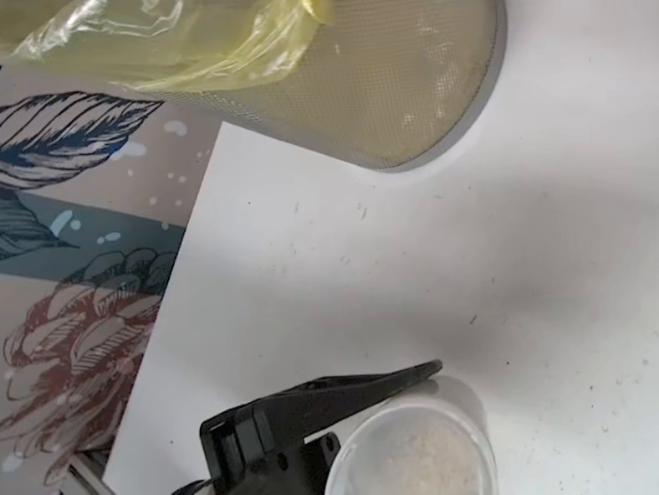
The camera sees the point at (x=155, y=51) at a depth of 12.3 inches.
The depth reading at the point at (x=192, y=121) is 32.3 inches.
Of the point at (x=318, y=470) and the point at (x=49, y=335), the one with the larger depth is the point at (x=49, y=335).
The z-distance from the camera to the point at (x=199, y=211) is 29.8 inches.
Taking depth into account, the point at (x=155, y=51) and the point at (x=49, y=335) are 21.7 inches apart.
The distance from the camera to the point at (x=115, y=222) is 31.3 inches.
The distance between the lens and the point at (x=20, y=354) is 30.4 inches.
